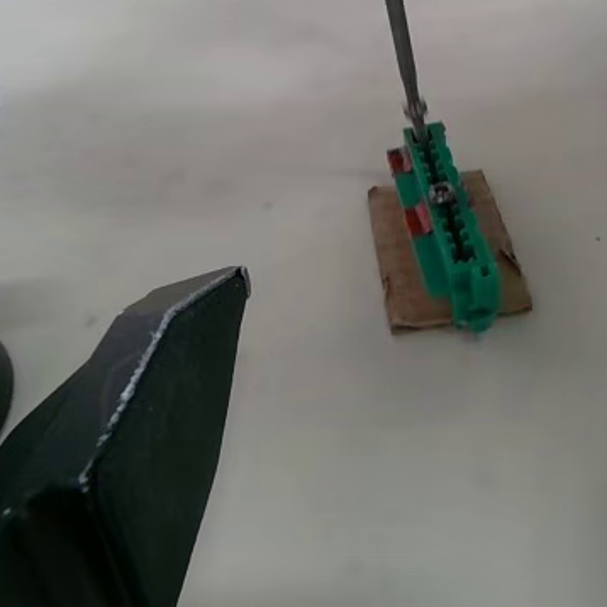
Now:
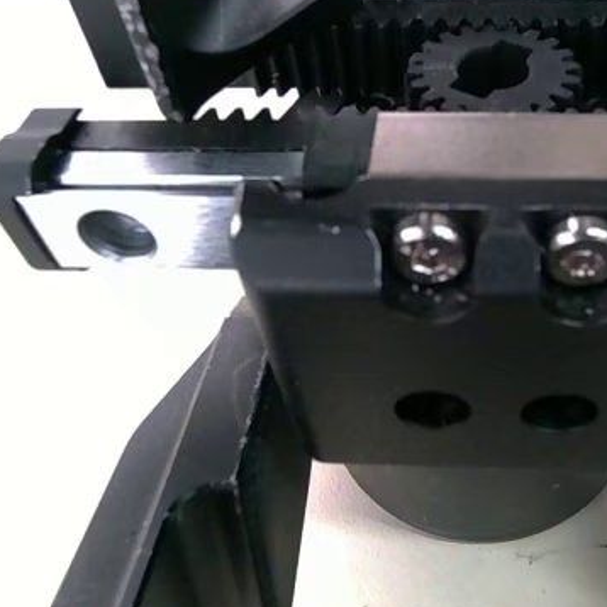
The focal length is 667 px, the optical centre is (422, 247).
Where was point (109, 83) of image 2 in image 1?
out of view
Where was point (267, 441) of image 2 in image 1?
on the gripper
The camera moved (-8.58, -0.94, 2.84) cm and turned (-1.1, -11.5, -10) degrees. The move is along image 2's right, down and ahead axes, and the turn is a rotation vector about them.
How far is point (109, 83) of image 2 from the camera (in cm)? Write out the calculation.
Same point in image 1: out of view, so can't triangulate
Depth ≈ 6.1 cm
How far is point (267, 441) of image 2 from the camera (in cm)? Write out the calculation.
Same point in image 1: it moves with the camera, so can't triangulate
Depth ≈ 6.4 cm
